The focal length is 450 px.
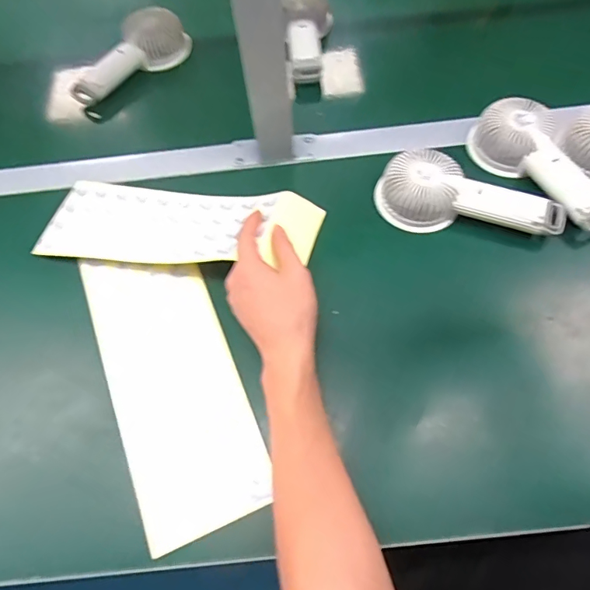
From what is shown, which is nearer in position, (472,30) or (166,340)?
(166,340)

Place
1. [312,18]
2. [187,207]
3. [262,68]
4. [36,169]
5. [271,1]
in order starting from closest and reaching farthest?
[271,1], [262,68], [187,207], [36,169], [312,18]

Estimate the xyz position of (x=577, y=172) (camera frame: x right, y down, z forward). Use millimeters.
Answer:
(302, -132, 479)

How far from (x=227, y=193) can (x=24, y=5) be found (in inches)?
24.51

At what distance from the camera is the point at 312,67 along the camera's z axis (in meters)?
0.566

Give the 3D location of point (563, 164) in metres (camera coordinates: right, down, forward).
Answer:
(0.282, -0.137, 0.469)

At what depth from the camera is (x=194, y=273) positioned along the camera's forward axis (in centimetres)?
46.2

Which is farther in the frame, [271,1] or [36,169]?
[36,169]

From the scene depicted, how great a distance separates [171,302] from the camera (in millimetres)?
454

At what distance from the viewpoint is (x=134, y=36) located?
1.937ft

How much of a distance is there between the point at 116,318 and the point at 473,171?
16.70 inches

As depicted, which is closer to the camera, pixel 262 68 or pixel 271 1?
pixel 271 1

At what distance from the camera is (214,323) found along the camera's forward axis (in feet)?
1.452

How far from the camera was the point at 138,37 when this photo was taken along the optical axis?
591mm

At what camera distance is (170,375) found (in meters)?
0.424

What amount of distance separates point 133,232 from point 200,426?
0.706 ft

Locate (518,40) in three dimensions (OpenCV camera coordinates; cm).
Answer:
(34.5, -39.4, 68.8)

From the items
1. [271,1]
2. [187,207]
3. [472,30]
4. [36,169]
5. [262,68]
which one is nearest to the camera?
[271,1]

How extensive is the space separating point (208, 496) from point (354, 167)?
14.58 inches

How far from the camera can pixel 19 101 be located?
0.728 meters

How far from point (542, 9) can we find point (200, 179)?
54.5 centimetres

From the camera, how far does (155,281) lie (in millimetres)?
461

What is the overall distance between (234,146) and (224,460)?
1.159 feet
